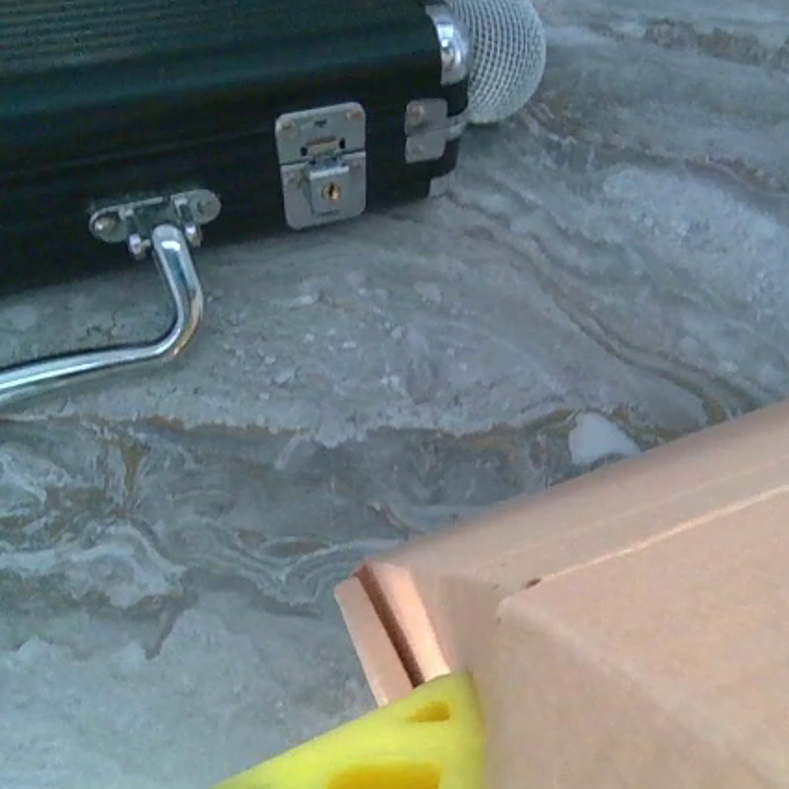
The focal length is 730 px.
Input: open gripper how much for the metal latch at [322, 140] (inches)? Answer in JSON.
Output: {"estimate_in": 1.0}
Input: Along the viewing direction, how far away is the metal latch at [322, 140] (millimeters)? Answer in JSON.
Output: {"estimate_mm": 212}
